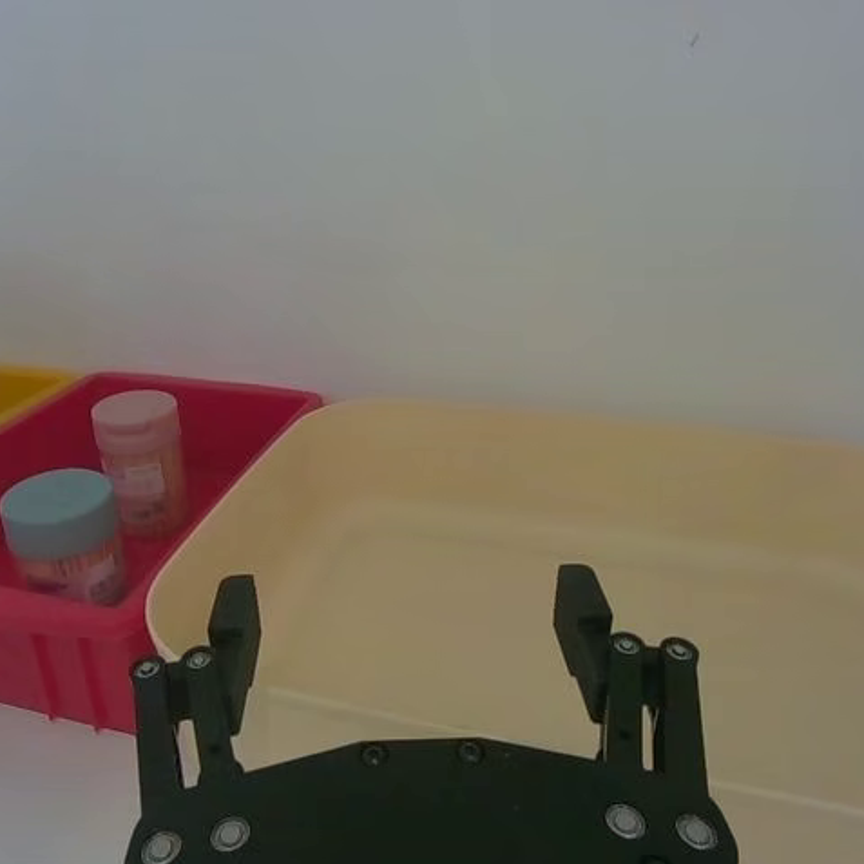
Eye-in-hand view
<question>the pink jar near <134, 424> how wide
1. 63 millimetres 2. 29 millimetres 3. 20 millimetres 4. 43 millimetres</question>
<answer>4</answer>
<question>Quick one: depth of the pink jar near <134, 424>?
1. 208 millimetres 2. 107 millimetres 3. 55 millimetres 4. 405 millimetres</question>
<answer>4</answer>
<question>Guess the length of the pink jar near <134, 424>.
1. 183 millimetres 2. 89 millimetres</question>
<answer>2</answer>
